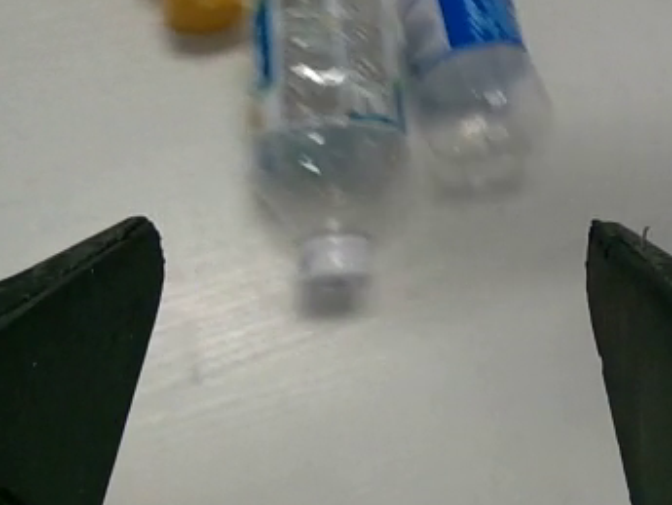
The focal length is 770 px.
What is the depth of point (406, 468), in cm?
32.3
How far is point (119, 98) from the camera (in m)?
0.36
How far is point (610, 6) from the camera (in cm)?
44.0
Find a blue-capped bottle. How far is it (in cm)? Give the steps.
Position in the image: (480, 104)
Edge pixels: (405, 51), (515, 15)
Size in the image = √((515 - 405)² + (51 - 15)²) = 116 px
Actual size ≈ 5.4 cm
Distance = focal length × actual size / size in the image = 770 × 5.4 / 116 = 35.8 cm
